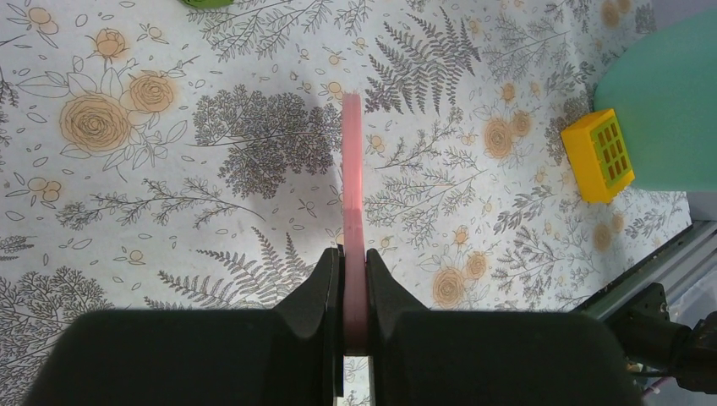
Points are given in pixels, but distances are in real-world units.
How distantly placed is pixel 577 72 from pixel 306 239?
1.347 ft

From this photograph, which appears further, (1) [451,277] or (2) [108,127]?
(1) [451,277]

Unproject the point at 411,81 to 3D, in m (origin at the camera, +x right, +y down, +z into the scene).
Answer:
(0.050, -0.121, 0.352)

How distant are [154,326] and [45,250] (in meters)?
0.269

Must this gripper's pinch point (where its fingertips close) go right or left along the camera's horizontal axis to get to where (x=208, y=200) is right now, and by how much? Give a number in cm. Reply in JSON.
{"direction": "left", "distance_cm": 11.2}

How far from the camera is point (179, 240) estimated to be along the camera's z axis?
26.4cm

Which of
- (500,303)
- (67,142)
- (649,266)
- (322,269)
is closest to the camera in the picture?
(322,269)

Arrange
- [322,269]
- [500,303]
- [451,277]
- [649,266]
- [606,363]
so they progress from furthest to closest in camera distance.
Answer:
[649,266]
[500,303]
[451,277]
[322,269]
[606,363]

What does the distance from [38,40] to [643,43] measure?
2.059 ft

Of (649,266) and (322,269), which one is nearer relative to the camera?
(322,269)

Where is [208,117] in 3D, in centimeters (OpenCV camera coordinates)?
(-11.4, -6.8, 27.3)

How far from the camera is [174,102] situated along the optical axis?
263 mm

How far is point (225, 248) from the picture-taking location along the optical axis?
27.7 centimetres

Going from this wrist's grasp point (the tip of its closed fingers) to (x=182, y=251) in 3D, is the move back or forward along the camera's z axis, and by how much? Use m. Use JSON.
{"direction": "forward", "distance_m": 0.115}

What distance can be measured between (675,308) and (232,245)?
2.162 feet

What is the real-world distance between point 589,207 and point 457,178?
223 millimetres

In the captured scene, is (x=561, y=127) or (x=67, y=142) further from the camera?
(x=561, y=127)

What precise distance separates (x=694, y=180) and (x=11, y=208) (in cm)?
64.8

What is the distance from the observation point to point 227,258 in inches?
10.94

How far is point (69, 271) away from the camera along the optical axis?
23.5 cm

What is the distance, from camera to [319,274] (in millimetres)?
109

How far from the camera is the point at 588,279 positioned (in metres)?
0.469

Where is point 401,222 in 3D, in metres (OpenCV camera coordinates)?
(0.039, 0.014, 0.346)

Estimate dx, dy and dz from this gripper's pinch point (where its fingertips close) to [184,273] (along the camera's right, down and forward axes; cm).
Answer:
(-12.6, 3.0, 11.6)

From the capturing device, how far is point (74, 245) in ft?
0.776

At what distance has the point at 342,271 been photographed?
0.114 meters

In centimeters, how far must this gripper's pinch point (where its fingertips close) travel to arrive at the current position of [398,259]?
20.1
